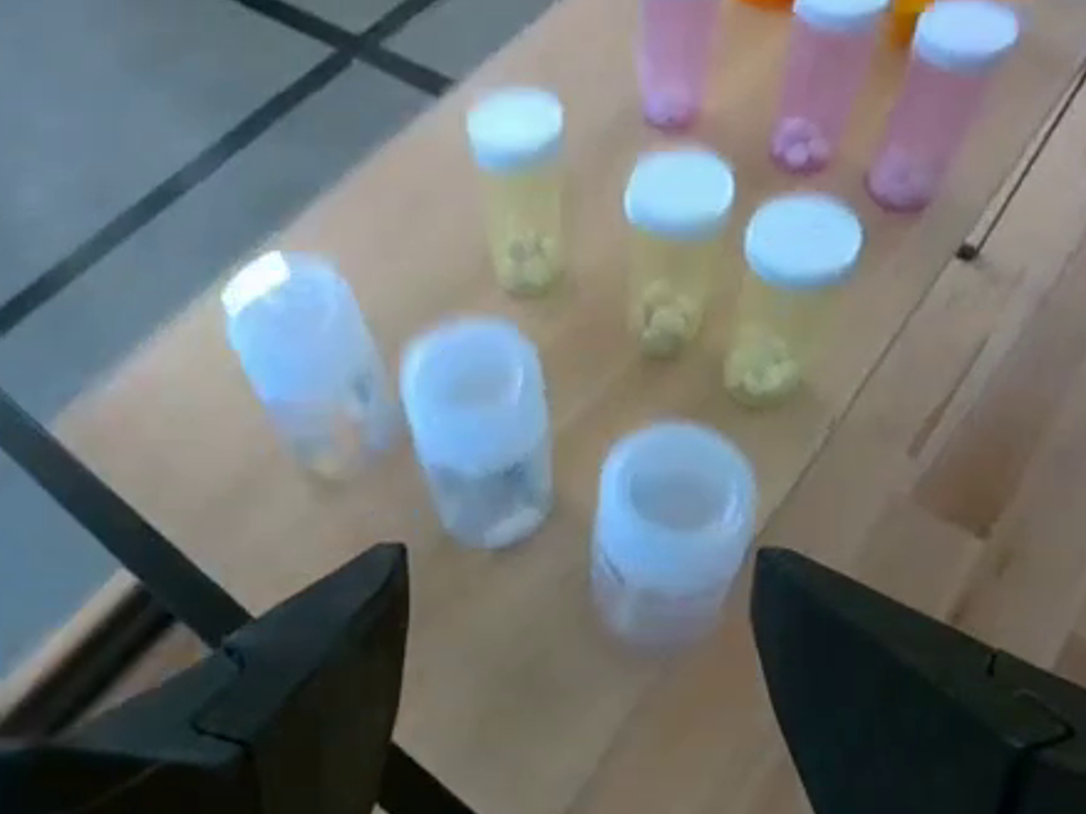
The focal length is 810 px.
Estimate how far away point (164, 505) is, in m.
0.24
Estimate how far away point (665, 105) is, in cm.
29.5
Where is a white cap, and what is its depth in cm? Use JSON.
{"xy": [680, 182], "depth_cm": 20.6}
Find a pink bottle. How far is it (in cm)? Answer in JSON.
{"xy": [968, 31], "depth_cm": 23.5}
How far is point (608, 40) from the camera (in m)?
0.33
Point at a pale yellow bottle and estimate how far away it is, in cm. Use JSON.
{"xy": [802, 237], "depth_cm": 19.5}
